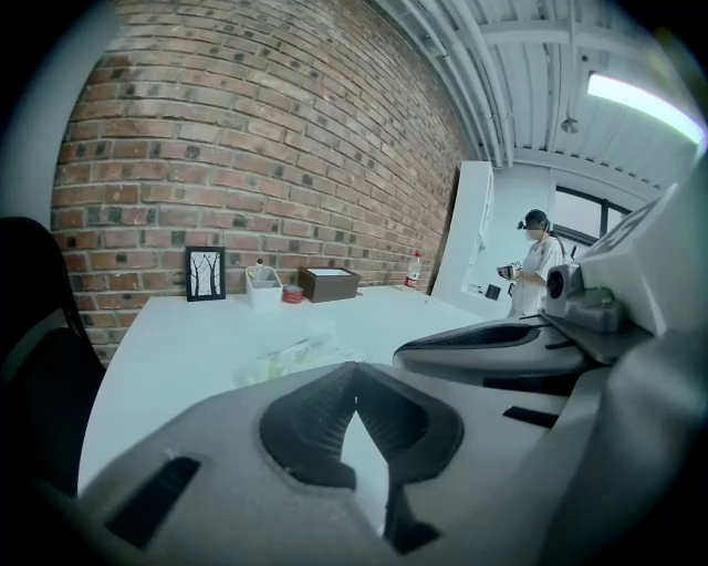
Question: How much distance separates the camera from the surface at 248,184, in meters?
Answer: around 0.396 m

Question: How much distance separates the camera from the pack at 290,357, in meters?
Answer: around 0.207 m

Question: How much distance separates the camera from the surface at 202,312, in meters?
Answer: around 0.331 m

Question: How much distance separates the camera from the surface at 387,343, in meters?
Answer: around 0.409 m

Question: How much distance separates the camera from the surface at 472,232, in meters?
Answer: around 1.154 m

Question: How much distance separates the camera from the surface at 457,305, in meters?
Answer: around 1.266 m

